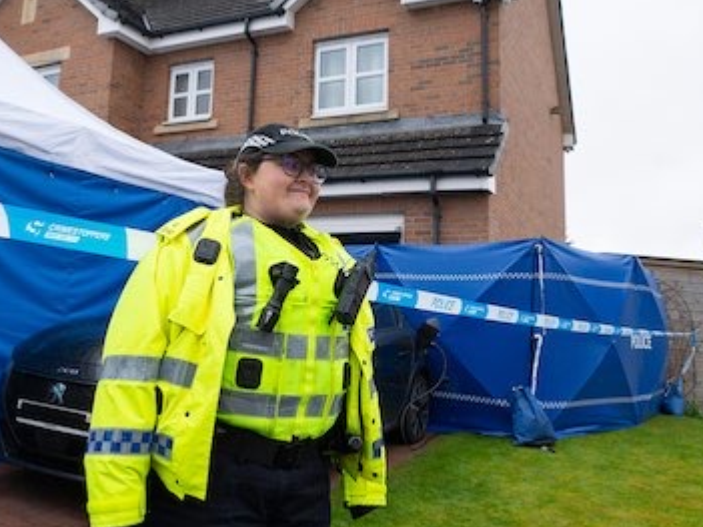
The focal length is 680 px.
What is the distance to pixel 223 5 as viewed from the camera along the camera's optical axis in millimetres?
14593

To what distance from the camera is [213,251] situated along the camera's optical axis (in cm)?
211

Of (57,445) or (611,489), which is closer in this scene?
(57,445)

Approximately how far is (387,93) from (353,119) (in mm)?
731

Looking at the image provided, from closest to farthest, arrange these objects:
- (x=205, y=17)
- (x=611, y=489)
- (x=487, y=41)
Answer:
(x=611, y=489) < (x=487, y=41) < (x=205, y=17)

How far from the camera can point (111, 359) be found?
2.05 metres

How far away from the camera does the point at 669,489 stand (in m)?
6.10

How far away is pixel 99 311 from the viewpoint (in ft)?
21.9

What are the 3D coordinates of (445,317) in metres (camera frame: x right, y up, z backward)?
(1.13, -0.64, -8.43)

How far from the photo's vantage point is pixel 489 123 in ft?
35.0

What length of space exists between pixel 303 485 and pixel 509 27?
10852 millimetres

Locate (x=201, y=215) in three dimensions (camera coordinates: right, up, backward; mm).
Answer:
(-522, 170, -2318)

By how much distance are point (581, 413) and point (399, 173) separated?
161 inches

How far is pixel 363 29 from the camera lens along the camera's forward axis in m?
12.0

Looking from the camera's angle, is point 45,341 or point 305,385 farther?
point 45,341

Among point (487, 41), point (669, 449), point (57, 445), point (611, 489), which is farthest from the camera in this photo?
point (487, 41)

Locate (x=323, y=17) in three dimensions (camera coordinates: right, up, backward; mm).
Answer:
(-540, 4560, -12384)

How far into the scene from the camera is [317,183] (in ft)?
7.90

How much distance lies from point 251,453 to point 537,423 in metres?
5.99

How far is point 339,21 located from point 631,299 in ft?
22.6

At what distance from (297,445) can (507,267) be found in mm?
6176

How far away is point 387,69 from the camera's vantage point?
1174 centimetres
